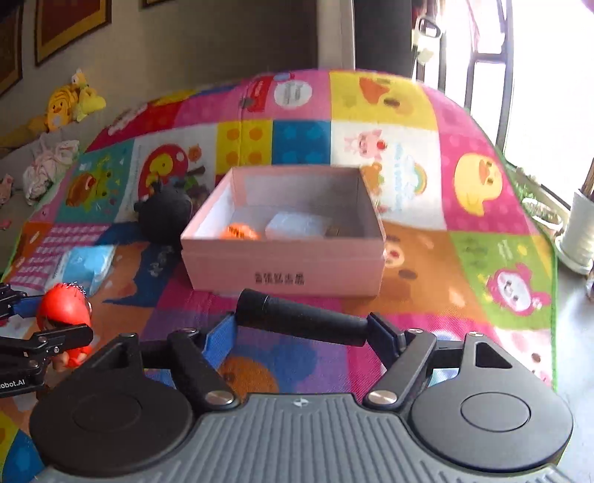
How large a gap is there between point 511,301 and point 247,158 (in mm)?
486

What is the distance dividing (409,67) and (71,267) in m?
1.117

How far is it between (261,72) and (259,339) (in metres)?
1.248

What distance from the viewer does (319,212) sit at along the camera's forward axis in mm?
412

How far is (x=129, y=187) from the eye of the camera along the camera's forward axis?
1.524ft

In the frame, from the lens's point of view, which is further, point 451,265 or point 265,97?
point 265,97

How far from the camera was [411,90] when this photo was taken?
1.517ft

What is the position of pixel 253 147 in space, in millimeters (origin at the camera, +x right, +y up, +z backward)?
(-83, 178, -453)

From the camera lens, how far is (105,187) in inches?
18.41

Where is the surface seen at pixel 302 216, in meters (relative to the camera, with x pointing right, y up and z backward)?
(0.003, 0.046, -0.375)

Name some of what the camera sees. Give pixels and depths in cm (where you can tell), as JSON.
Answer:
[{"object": "white packet", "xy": [297, 227], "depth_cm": 35.5}, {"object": "colourful play mat", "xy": [479, 178], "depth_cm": 43.3}, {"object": "black cylinder", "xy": [301, 318], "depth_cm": 12.8}, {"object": "open pink box", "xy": [282, 275], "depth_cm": 26.3}, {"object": "white plant pot", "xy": [579, 238]}]

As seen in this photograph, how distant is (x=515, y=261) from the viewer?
367 mm

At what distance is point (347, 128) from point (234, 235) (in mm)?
278

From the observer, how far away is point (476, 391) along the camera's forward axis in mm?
52

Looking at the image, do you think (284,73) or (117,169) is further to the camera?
(284,73)

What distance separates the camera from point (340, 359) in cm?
21.9

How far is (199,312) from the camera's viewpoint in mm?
265

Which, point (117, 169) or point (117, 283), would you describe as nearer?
point (117, 283)
